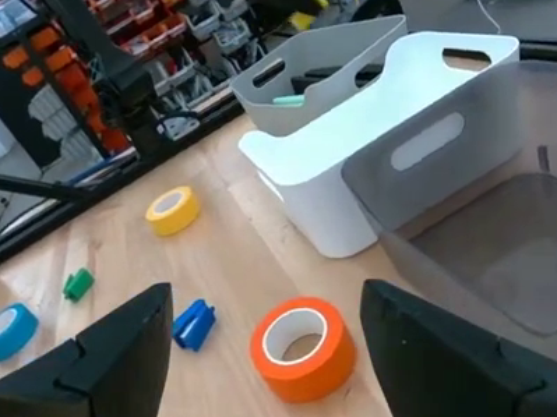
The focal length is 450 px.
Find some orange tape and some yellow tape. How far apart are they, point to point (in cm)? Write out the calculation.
Orange tape: pixel (306, 378), depth ≈ 25.5 cm
Yellow tape: pixel (172, 212), depth ≈ 50.9 cm
Offset across the image ≈ 14.3 cm
Depth offset = 50.9 - 25.5 = 25.4 cm
Distance = √(offset across the image² + depth offset²) = √(14.3² + 25.4²) = 29.1 cm
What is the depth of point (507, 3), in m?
2.658
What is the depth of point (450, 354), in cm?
7.0
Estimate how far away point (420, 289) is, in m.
0.280
